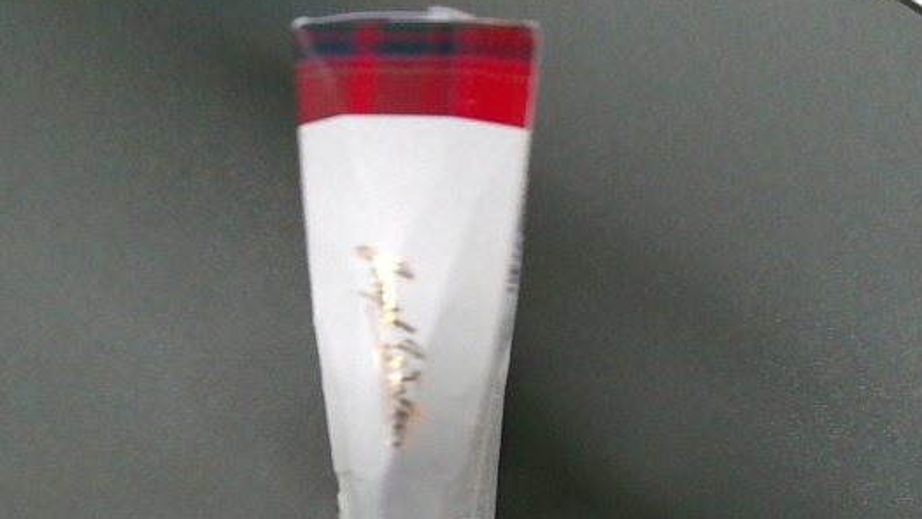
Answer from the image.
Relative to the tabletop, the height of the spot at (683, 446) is 0 cm.
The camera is 21 cm above the tabletop.
